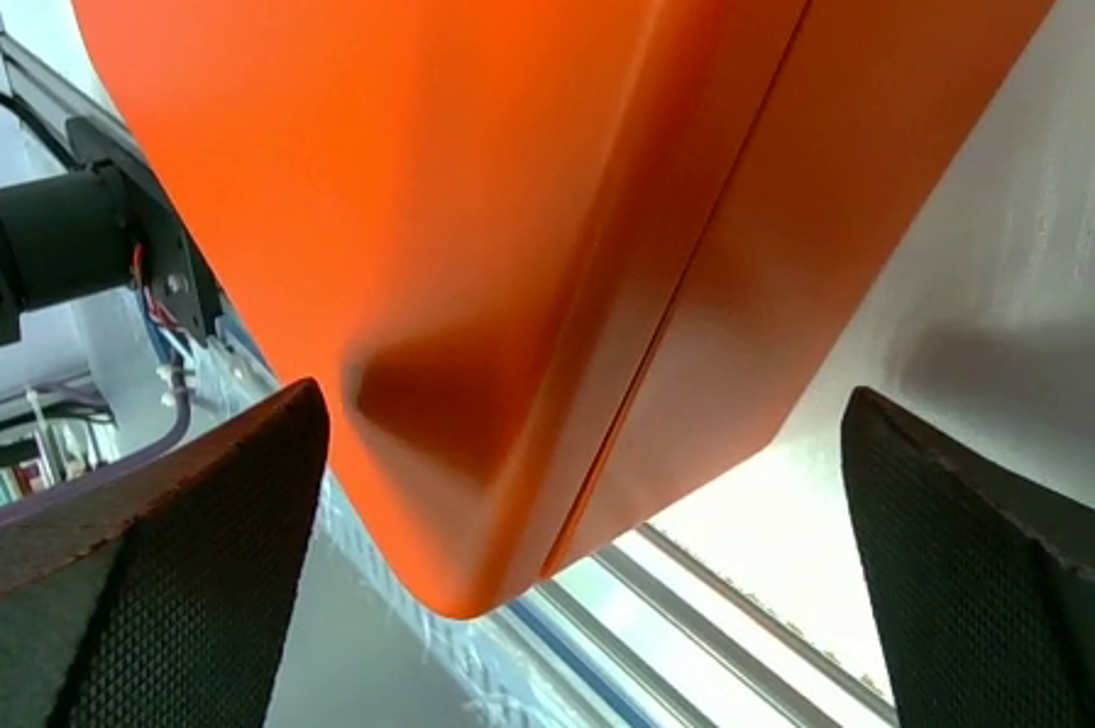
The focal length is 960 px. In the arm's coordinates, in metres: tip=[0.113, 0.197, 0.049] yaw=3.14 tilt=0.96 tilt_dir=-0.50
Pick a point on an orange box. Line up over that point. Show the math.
Orange box: at (551, 47)
Going straight down, the gripper lands at: (582, 400)
Error right in the image ≈ 0.030 m (measured parallel to the ground, though from here the point appears left of the landing spot)
Error up in the image ≈ 0.064 m
Image right, in the arm's axes = (cos(yaw), sin(yaw)) = (cos(3.14), sin(3.14)) = (-1.000, 0.002)
Image up, in the arm's axes = (-sin(yaw), cos(yaw)) = (-0.002, -1.000)
Move = error right × image right + error up × image up = 0.030 × (-1.000, 0.002) + 0.064 × (-0.002, -1.000) = (-0.030, -0.064) m
New position = tip + move = (0.113, 0.197) + (-0.030, -0.064) = (0.083, 0.133) m
Length of the move = √((-0.030)² + (-0.064)²) = 0.071 m
Lined up before moving (within 0.02 m)? 0.071 ≥ 0.02, so no
